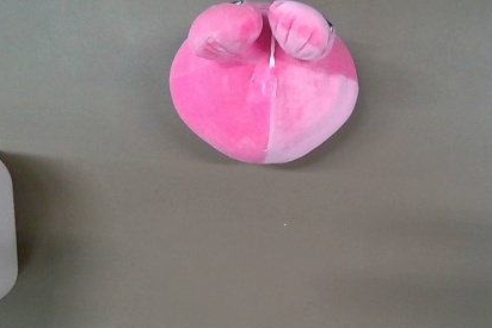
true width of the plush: 0.182 m
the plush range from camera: 0.390 m
